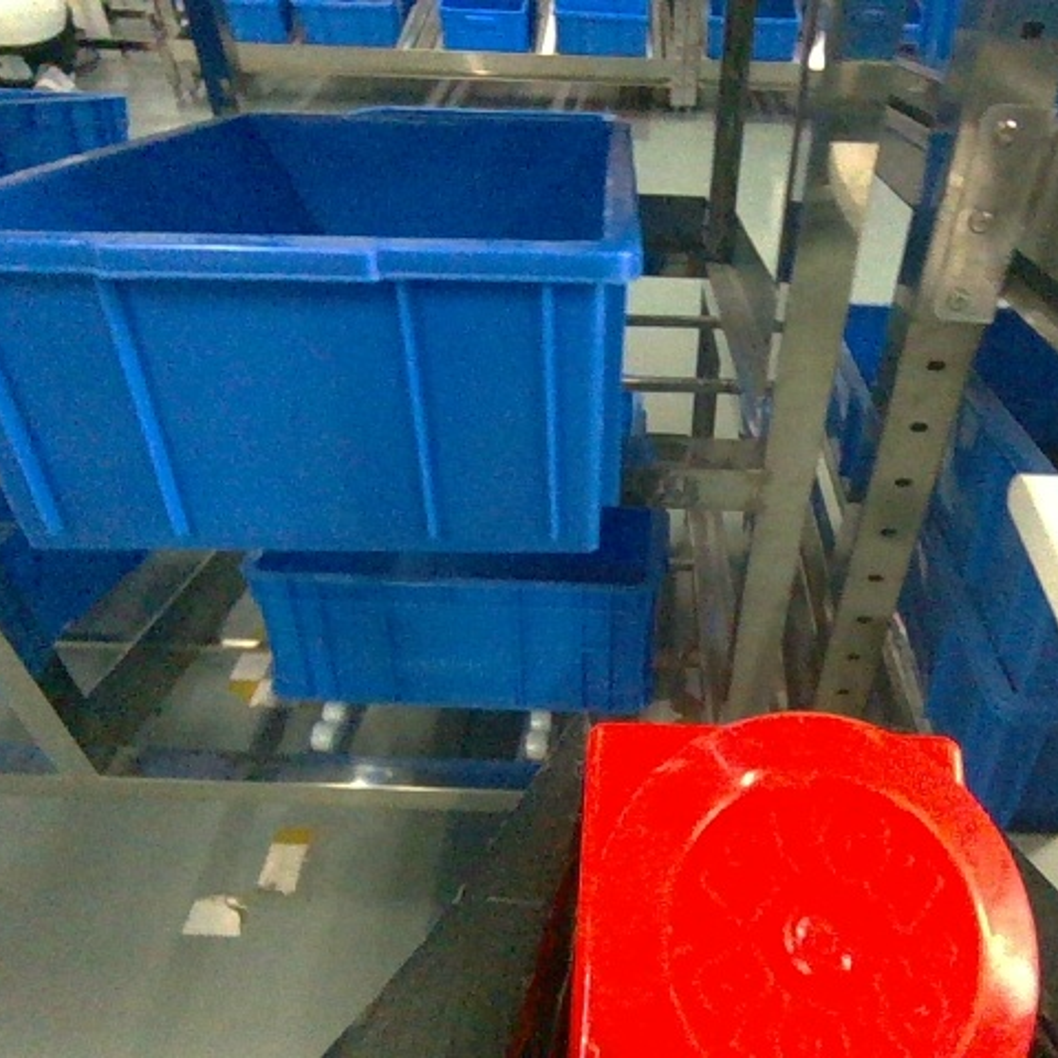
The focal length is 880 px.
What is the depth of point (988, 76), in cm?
48.4
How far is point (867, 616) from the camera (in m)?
0.76
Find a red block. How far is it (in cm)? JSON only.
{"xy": [794, 904], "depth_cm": 6.4}
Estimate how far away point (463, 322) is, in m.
0.42
